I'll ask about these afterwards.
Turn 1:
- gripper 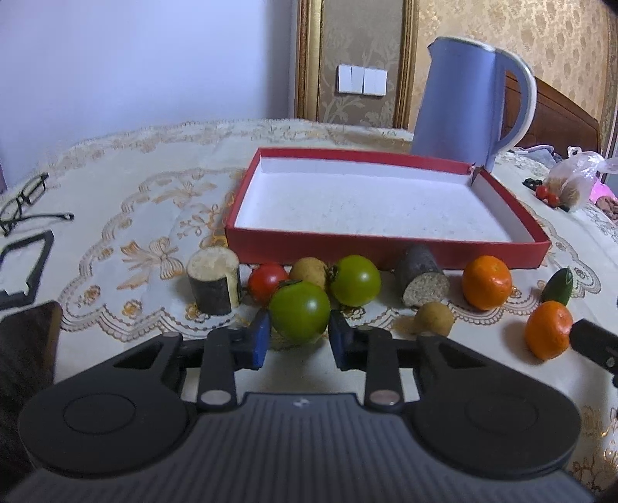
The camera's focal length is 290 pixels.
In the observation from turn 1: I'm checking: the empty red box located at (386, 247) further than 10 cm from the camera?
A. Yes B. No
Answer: A
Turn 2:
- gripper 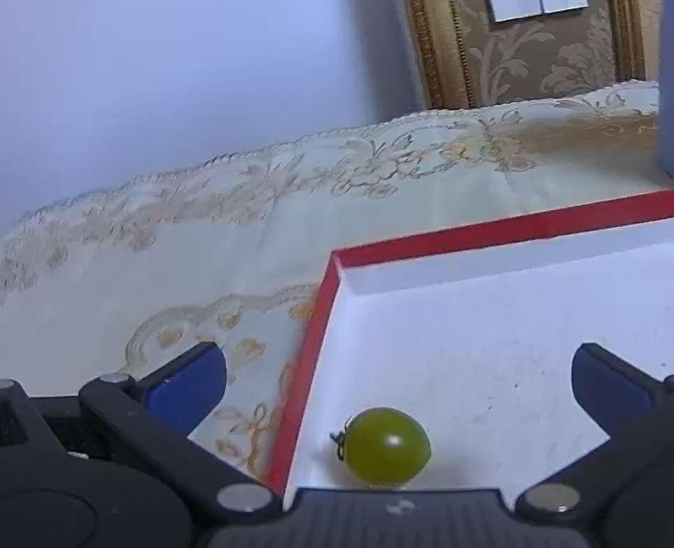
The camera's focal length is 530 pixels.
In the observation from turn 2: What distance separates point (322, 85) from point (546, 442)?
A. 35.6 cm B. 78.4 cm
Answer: B
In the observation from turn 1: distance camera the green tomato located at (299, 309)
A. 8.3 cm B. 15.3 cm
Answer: B
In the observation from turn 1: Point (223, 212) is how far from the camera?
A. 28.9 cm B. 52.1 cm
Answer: A
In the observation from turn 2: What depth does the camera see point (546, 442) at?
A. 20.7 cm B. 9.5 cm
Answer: A
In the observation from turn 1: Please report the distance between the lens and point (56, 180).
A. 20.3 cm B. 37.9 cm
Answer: B
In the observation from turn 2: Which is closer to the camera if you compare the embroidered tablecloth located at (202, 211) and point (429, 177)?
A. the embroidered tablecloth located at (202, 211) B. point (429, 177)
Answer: B
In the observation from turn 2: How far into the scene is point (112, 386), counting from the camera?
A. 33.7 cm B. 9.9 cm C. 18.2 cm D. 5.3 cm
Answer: B
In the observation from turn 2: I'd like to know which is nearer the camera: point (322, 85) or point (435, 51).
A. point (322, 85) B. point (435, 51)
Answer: B
